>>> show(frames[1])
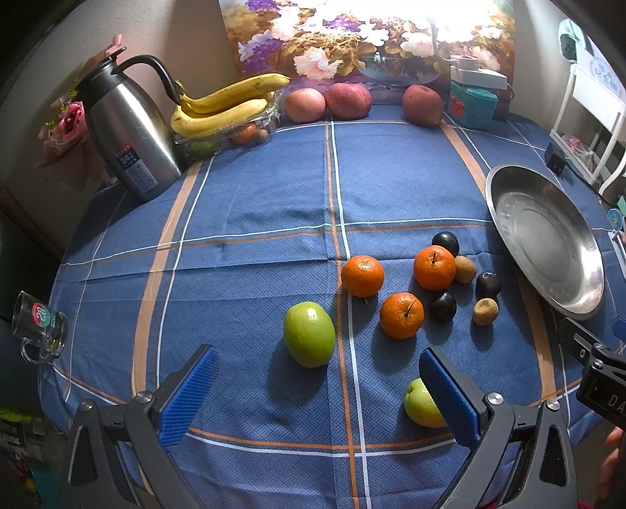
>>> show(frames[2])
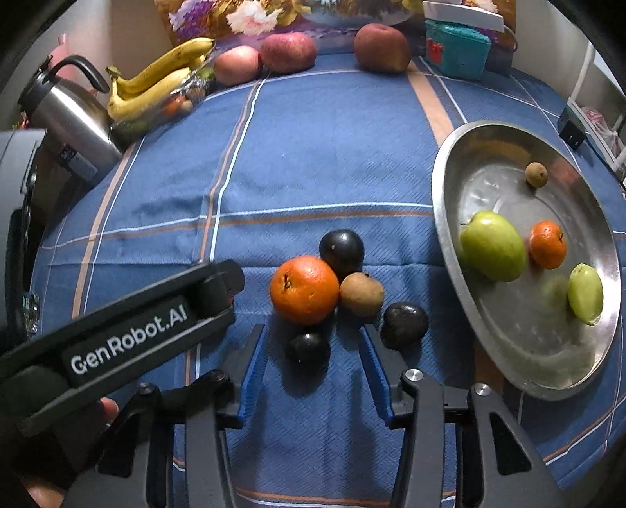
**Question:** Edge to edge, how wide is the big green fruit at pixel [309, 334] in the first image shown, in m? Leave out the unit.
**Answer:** 0.039

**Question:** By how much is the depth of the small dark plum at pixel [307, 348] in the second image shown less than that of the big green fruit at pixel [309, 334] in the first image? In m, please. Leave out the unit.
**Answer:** 0.041

